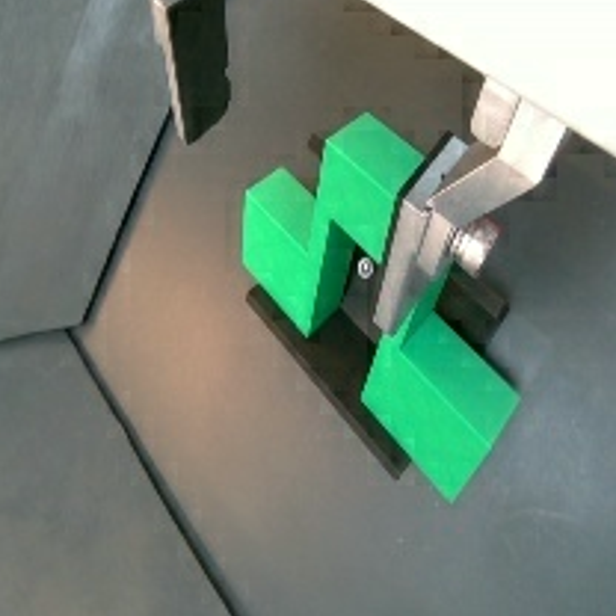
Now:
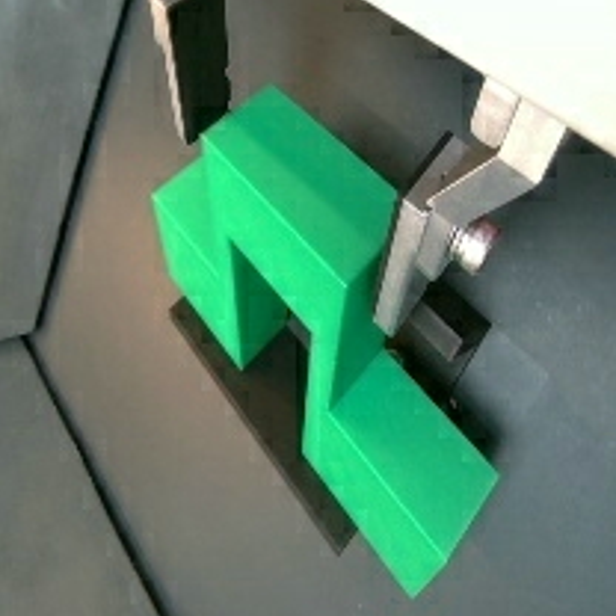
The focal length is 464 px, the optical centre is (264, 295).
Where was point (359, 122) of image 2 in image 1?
hidden
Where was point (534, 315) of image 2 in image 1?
[542, 300]
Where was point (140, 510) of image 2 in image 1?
[187, 482]
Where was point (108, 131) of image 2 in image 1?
[172, 150]
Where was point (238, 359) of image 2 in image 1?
[306, 329]
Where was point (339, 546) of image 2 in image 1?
[396, 471]
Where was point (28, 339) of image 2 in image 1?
[72, 332]
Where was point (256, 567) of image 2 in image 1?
[304, 519]
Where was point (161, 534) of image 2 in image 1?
[208, 502]
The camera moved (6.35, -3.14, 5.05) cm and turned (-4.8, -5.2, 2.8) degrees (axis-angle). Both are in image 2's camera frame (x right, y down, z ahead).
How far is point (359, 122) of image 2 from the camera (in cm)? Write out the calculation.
Same point in image 1: hidden, so can't triangulate
Estimated depth ≈ 21.5 cm
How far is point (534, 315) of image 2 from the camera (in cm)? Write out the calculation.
Same point in image 1: (542, 300)
Lens distortion: small
With the camera's turn undone = (542, 300) rotated by (4.8, 5.2, -2.8) degrees = (603, 245)
Shift in y = 245 - 315 = -70 px
Pixels from centre = 245 - 295 = -50 px
Depth = (focal length × move down - pixels from centre × move ahead) / shift = (464 × (-3.14) - (-50) × 5.05) / (-70) = (-1456.96 - (-252.5)) / (-70) = -1204.46 / (-70) = 17.2 cm
